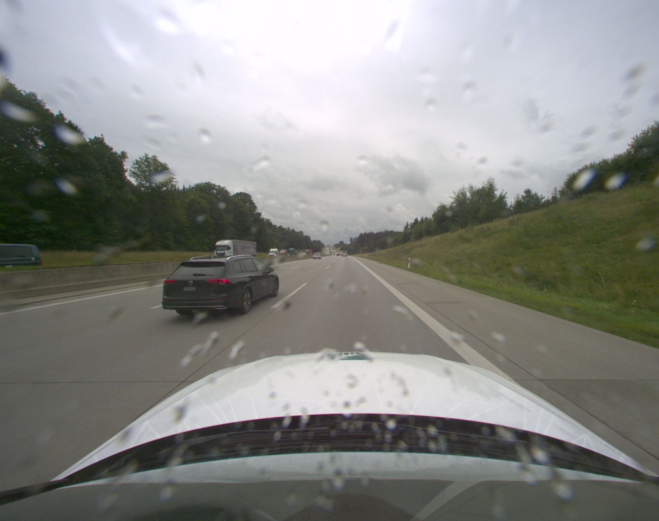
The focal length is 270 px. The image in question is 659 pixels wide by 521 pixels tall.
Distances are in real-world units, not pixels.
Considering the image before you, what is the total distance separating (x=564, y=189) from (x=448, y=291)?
48861mm

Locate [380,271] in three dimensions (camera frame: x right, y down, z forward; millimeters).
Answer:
(4120, 813, 21191)

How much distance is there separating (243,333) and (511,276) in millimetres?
14264

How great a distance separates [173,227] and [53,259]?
65.9m

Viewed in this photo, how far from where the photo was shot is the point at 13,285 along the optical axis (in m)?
9.86

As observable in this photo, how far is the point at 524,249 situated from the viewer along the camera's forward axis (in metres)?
17.1

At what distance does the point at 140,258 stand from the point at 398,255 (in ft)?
141

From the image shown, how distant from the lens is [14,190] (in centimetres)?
4194

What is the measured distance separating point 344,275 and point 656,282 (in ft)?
43.9

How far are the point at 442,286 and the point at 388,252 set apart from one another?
201 feet

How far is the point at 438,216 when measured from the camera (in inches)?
2461

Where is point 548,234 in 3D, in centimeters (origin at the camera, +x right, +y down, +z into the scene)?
(1530, -179, 1781)

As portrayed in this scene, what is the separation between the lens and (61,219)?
45.5 m

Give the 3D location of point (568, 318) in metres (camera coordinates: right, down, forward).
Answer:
(5.27, 1.26, 5.65)

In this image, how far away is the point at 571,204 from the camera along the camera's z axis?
79.0ft

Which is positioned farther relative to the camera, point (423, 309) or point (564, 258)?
point (564, 258)

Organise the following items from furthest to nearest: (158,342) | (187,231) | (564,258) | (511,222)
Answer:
(187,231) > (511,222) > (564,258) > (158,342)

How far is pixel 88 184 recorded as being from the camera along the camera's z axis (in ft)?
151

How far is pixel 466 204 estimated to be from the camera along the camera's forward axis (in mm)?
54855

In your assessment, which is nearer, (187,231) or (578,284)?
(578,284)

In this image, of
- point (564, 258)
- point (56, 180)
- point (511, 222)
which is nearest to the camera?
point (564, 258)

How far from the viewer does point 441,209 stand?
6210 cm

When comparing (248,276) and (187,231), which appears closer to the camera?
(248,276)
